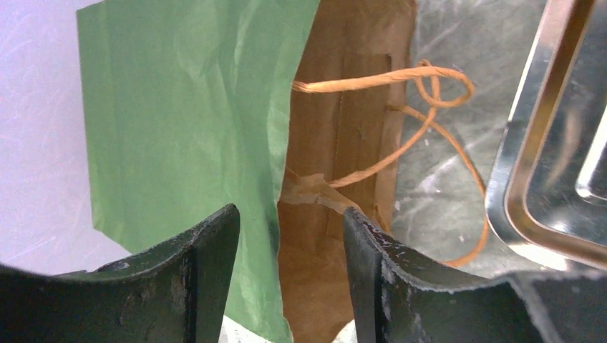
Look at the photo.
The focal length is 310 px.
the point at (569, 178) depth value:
17.2 cm
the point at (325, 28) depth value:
24.8 cm
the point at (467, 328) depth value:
4.3 cm
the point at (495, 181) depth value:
18.9 cm
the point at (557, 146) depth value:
17.3 cm
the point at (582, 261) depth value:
16.8 cm
